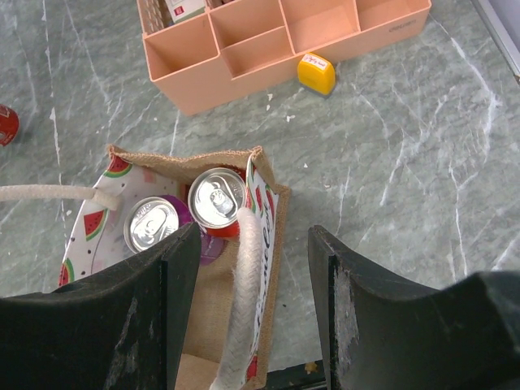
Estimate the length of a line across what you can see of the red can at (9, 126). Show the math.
Physical span: about 5.0 cm
Edge pixels: (9, 108), (9, 142)
Span in pixels = 142 - 108 = 34 px
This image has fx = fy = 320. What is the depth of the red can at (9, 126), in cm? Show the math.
Depth = focal length * physical span / span in pixels = 320 * 5.0 / 34 = 47.1 cm
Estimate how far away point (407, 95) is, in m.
0.382
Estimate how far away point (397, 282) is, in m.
0.079
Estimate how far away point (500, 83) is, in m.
0.364
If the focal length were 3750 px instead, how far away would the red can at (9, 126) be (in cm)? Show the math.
Depth = focal length * physical span / span in pixels = 3750 * 5.0 / 34 = 551.5 cm
